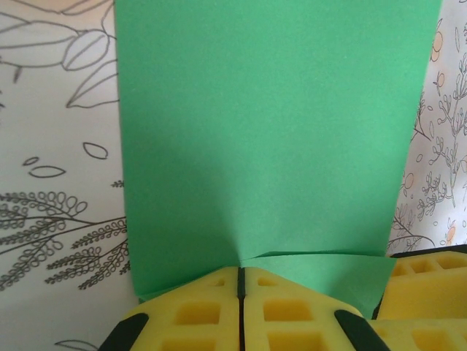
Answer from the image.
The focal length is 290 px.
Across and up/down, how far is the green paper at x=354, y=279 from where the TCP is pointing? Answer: Right 2.0 in, down 1.0 in
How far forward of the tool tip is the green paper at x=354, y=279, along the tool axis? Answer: 0.9 in
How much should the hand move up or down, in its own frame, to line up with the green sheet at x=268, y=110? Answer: Up 2.1 in
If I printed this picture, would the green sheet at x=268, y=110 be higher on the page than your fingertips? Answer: Yes
